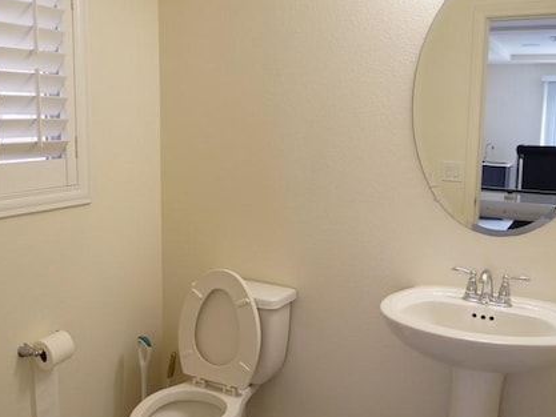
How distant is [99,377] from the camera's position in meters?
2.60

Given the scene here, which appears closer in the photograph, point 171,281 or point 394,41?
point 394,41

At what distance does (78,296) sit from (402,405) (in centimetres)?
136

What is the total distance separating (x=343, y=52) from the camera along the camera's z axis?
2.44 meters

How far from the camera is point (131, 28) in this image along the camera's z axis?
264 centimetres

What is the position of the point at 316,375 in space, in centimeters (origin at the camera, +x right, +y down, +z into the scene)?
(16, 71, 264)

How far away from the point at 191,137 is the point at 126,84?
14.8 inches

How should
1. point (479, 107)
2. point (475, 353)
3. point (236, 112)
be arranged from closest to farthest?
point (475, 353)
point (479, 107)
point (236, 112)

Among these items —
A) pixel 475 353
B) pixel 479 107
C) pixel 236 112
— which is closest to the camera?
pixel 475 353

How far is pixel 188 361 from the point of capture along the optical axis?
8.53 feet

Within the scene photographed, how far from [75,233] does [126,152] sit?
445 millimetres

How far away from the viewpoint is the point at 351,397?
2.58 metres

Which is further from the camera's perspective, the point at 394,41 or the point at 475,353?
the point at 394,41

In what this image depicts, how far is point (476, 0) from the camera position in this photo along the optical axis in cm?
222

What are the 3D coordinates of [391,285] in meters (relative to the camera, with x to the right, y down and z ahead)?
(0.44, 0.30, 2.45)

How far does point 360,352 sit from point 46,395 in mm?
1252

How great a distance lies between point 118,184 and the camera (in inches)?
103

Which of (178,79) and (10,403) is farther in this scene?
(178,79)

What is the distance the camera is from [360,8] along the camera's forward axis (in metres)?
2.39

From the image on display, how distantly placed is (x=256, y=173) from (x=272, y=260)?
1.25 feet

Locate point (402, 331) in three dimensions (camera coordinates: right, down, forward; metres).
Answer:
(0.39, 0.39, 1.98)

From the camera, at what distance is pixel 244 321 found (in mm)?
2476

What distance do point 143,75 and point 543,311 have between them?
1.84m
